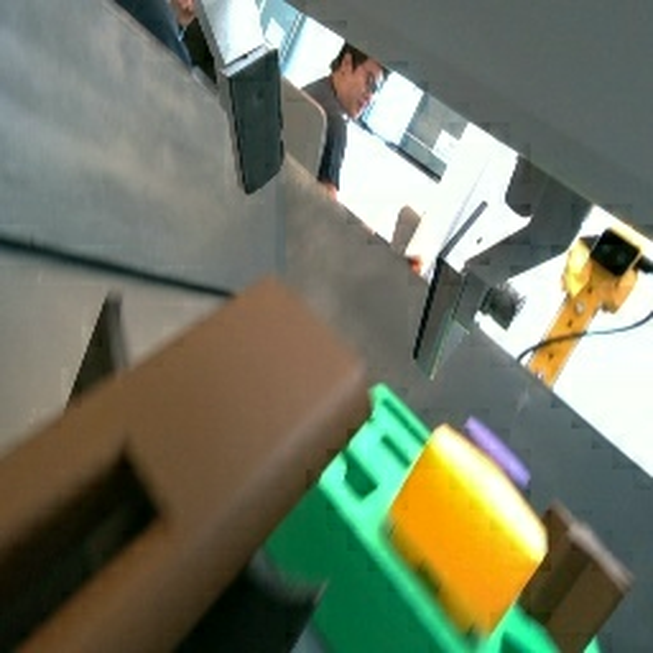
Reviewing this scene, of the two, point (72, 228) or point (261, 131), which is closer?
point (261, 131)

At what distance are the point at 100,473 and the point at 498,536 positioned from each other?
16.6 centimetres

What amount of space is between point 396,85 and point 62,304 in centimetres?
369.3

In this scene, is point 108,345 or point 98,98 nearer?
point 108,345

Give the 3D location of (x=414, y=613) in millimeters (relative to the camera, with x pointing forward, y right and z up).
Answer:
(187, 45, -102)

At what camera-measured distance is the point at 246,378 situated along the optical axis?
0.138m

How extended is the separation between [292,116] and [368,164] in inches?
79.79

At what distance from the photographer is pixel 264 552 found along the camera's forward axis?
22.9 centimetres

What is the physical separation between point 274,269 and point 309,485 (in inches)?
18.78

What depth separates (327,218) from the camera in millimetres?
611

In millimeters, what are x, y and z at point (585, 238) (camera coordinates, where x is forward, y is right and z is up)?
(529, 358, 89)

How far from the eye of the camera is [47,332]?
0.810 feet

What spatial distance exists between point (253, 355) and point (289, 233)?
50.3 centimetres

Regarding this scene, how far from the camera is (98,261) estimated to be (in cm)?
34.3

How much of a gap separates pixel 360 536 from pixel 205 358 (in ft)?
0.370

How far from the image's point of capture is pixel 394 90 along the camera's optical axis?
351.0 centimetres

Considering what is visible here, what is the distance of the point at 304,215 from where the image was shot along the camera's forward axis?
627 mm

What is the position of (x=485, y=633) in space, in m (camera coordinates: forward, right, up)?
(0.183, 0.078, -0.107)

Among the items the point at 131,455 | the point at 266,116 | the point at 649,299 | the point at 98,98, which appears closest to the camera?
the point at 131,455

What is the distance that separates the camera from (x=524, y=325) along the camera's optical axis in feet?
7.443

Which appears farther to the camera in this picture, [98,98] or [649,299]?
[649,299]

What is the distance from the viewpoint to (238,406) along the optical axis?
0.430ft

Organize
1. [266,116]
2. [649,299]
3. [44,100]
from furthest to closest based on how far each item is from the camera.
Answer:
[649,299] → [44,100] → [266,116]
